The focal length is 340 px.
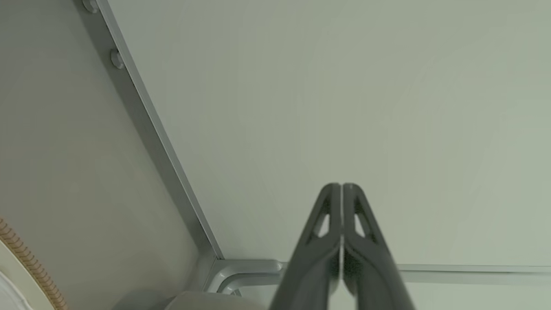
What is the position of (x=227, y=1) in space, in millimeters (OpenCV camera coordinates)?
(-70, -234, 539)

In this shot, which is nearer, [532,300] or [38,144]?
[38,144]

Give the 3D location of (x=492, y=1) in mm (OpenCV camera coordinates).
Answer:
(305, -219, 435)

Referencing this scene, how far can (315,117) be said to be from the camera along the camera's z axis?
2.007 feet

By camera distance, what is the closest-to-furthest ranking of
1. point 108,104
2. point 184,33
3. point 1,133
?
1. point 1,133
2. point 184,33
3. point 108,104

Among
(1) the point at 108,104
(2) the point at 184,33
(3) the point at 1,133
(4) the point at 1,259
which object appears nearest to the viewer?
(4) the point at 1,259

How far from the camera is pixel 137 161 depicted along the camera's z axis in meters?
0.754

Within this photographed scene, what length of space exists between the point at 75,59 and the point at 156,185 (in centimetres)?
30.2

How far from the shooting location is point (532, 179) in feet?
1.872

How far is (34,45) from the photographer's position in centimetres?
55.6

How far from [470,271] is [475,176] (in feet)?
1.008

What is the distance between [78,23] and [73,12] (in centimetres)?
1.7

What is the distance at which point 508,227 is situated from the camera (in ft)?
2.129

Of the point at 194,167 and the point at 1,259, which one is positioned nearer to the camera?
the point at 1,259

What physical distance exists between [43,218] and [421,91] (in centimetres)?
62.8

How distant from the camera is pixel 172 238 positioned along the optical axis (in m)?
0.849

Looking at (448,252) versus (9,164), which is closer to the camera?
(9,164)

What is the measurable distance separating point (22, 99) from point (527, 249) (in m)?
0.994

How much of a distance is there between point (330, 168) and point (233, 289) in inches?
19.29

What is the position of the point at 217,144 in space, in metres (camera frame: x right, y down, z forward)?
(-0.112, -0.020, 0.699)

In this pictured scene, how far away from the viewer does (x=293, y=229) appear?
0.790 metres

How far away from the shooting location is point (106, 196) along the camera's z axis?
67.4 cm

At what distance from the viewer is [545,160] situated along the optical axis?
1.779ft
